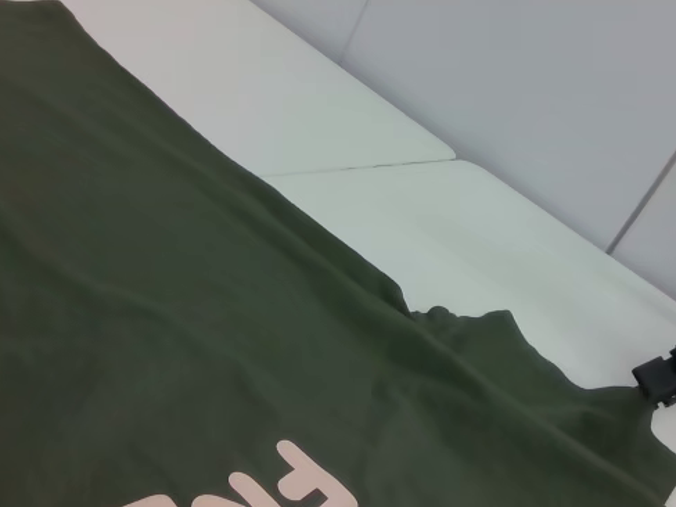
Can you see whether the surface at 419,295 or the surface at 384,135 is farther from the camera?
The farther one is the surface at 384,135.
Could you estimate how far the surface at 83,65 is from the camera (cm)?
Approximately 62.5 centimetres.
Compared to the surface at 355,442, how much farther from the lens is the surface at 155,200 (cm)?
Roughly 11.0 centimetres farther from the camera.
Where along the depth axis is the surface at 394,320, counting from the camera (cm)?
The surface at 394,320 sits about 49.3 centimetres away.
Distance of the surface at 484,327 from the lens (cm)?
55.2 centimetres from the camera.
